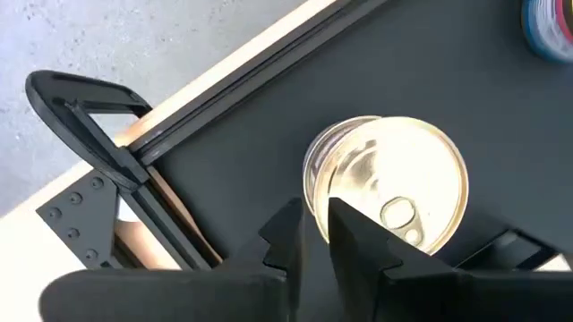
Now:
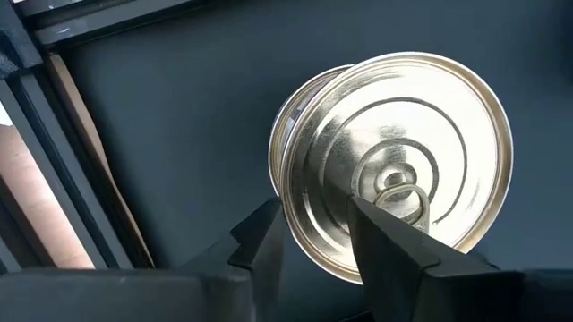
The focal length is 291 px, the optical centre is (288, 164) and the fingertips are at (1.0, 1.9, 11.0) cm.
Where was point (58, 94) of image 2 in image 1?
[158, 191]
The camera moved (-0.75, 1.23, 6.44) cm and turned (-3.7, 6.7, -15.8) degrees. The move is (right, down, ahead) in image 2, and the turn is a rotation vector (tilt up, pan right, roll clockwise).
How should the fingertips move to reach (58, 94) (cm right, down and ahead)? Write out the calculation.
In image 1: (158, 191)
Lens distortion: small
Corrected for the turn = (158, 191) rotated by (3.7, -6.7, 15.8) degrees = (115, 130)
Shift in x = 115 − 58 = 57 px
Pixels from centre = 115 − 288 = -173 px
Depth = (focal length × move right − pixels from centre × move ahead) ÷ shift = (291 × (-0.75) − (-173) × 6.44) ÷ 57 = (-218.25 − (-1114.12)) ÷ 57 = 895.87 ÷ 57 = 15.7 cm
Right of the camera ≈ -12.6 cm
Down from the camera ≈ -3.8 cm
From the fingertips = (right, down, depth) − fingertips = (-12.6, -3.8, 15.7) − (1.0, 1.9, 11.0) = (-13.6, -5.7, 4.7) cm
Between the fingers? no
